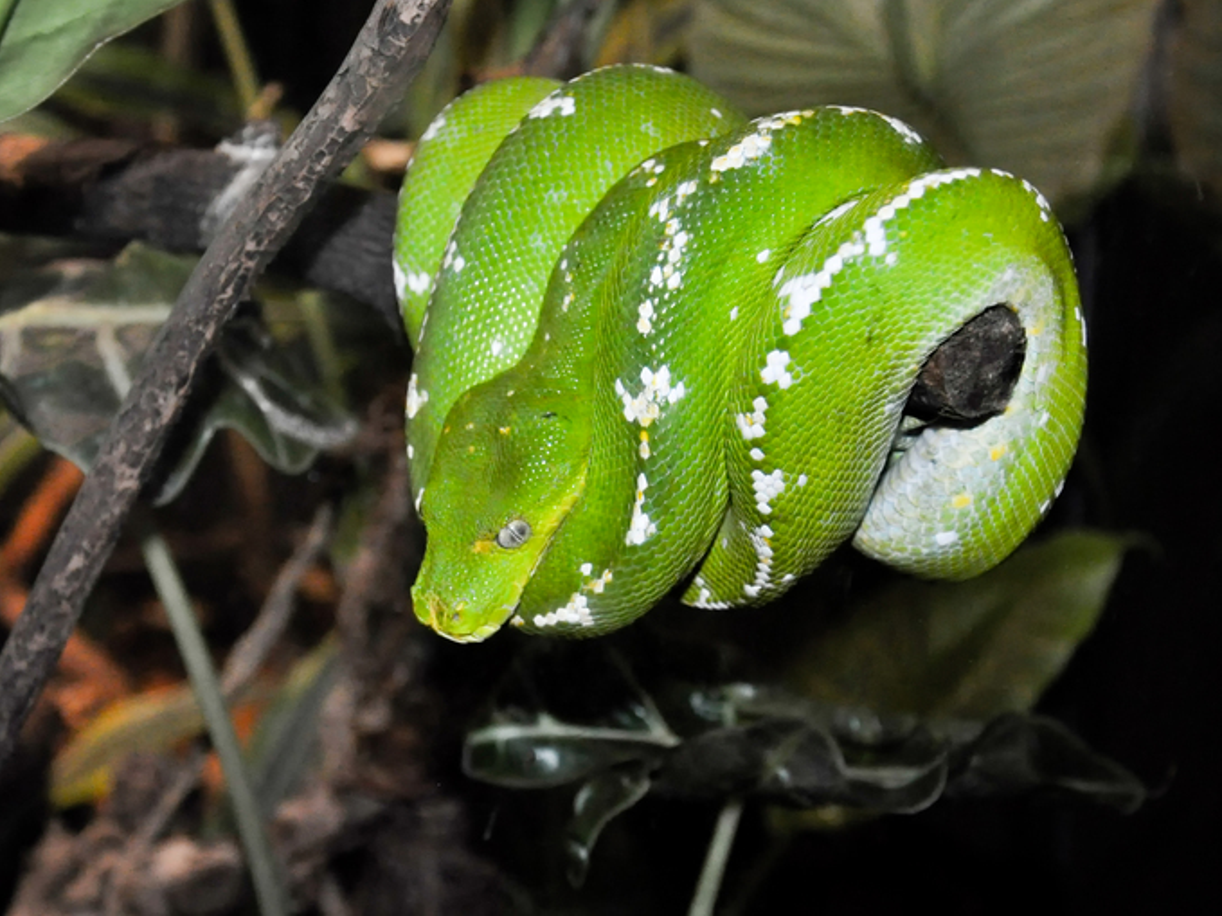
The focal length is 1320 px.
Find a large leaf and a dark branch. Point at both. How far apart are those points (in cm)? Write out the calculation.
Large leaf: at (760, 749), depth ≈ 39.5 cm
Dark branch: at (162, 207), depth ≈ 43.3 cm
Offset in the image plane ≈ 25.6 cm
Depth offset = 43.3 - 39.5 = 3.8 cm
Straight-line distance = √(offset in the image plane² + depth offset²) = √(25.6² + 3.8²) = 25.9 cm
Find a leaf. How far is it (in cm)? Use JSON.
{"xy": [967, 632], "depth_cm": 45.8}
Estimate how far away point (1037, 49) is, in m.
0.447
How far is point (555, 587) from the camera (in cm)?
30.1
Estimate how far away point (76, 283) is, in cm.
46.3
